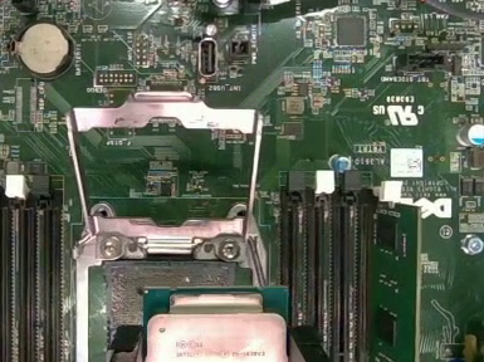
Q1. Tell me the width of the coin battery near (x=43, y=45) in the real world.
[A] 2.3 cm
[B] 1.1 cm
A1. [A]

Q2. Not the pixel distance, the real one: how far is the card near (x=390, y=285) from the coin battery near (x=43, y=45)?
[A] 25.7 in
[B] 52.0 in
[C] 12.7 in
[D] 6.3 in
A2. [D]

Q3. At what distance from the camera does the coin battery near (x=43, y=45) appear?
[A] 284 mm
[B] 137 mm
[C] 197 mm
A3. [C]

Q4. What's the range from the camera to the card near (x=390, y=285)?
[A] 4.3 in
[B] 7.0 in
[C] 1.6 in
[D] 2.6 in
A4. [B]

